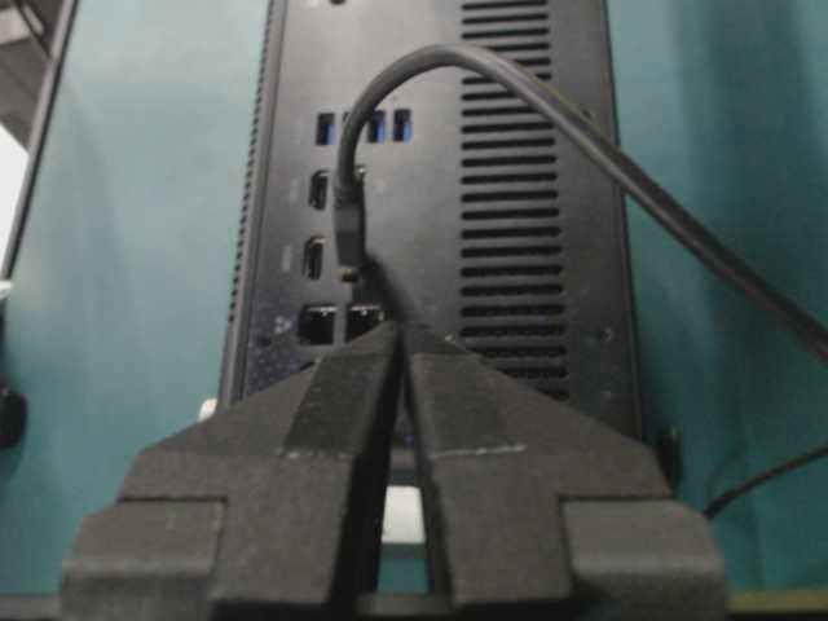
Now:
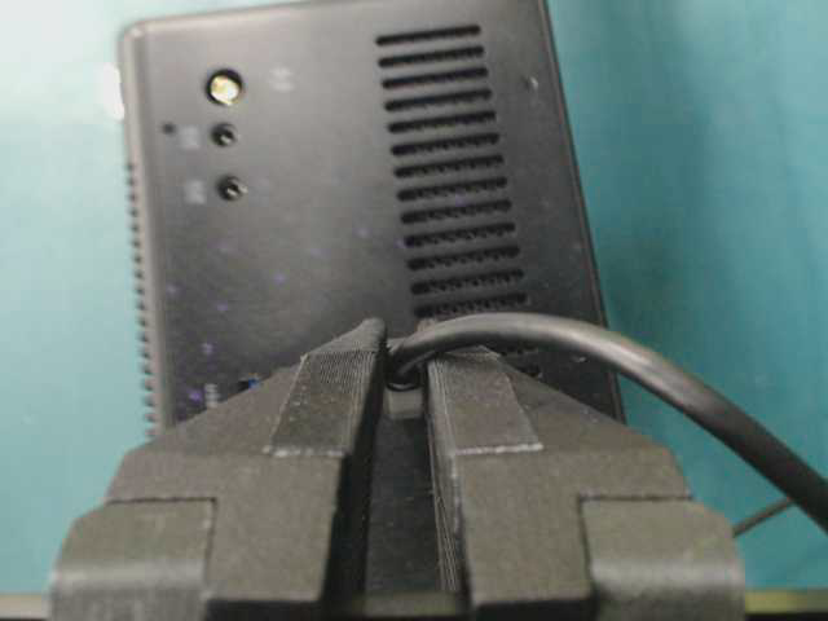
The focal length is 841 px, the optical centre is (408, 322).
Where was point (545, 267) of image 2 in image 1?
[568, 60]
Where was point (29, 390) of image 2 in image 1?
[178, 297]
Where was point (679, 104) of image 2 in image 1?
[772, 123]
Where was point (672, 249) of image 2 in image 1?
[757, 241]
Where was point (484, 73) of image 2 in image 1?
out of view
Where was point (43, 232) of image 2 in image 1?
[214, 183]
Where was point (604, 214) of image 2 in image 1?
[693, 207]
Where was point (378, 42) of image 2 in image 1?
out of view
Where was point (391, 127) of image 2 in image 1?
out of view
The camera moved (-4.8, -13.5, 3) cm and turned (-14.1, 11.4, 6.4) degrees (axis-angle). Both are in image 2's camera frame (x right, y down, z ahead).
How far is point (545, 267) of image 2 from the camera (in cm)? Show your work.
Same point in image 1: (568, 60)
Lens distortion: small
Corrected for the turn = (568, 60) rotated by (14.1, -11.4, -6.4) degrees = (361, -194)
Shift in y = -194 - 267 = -461 px
Pixels from centre = -194 - 322 = -516 px
Depth = (focal length · move down - pixels from centre · move ahead) / shift = (841 · (-13.5) - (-516) · 3) / (-461) = (-11353.5 - (-1548)) / (-461) = -9805.5 / (-461) = 21.3 cm
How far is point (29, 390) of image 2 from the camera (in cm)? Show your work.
Same point in image 1: (178, 297)
Lens distortion: small
Corrected for the turn = (178, 297) rotated by (14.1, -11.4, -6.4) degrees = (-42, 112)
Shift in y = 112 - 390 = -278 px
Pixels from centre = 112 - 322 = -210 px
Depth = (focal length · move down - pixels from centre · move ahead) / shift = (841 · (-13.5) - (-210) · 3) / (-278) = (-11353.5 - (-630)) / (-278) = -10723.5 / (-278) = 38.6 cm
